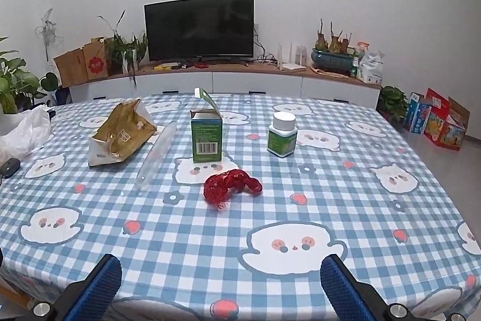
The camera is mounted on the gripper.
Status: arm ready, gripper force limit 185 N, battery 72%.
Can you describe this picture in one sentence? Two gripper fingers reach over a blue-and-white checked tablecloth holding a green box, a small bottle, a shiny red bundle and a gold-brown packet, with a TV and plants in the background.
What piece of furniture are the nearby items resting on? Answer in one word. Table
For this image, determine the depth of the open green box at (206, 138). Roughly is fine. 38 cm.
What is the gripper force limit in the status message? The gripper force limit is 185 N.
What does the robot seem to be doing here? It seems to be getting ready to pick up or sort the small items in front of it.
